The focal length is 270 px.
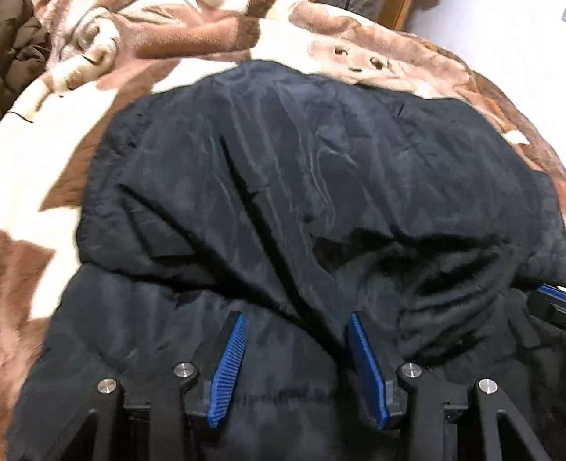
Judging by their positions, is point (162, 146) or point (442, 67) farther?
point (442, 67)

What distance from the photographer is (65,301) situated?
0.362 feet

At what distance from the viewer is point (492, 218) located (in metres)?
0.12

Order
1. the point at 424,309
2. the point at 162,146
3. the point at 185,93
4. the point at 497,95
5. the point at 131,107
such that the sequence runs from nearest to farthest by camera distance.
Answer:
1. the point at 424,309
2. the point at 162,146
3. the point at 185,93
4. the point at 131,107
5. the point at 497,95

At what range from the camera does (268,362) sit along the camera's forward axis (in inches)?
4.60

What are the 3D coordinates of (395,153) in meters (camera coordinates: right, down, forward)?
(0.066, -0.046, 0.145)

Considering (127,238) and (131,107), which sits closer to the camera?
(127,238)

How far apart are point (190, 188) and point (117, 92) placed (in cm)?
30.5

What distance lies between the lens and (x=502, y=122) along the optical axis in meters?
0.45

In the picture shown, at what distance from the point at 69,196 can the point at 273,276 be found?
0.690 ft

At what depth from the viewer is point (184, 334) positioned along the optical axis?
117 millimetres

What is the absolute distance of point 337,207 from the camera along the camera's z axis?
0.430 feet

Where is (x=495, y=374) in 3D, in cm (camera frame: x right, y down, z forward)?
(14.1, 9.3, 11.8)

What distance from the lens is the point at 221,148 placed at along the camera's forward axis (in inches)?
5.60

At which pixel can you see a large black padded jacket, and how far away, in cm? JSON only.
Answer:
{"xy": [299, 166], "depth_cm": 14.1}

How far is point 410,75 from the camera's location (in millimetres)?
490

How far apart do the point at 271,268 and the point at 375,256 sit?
2.04 inches

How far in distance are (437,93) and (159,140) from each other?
0.57 metres
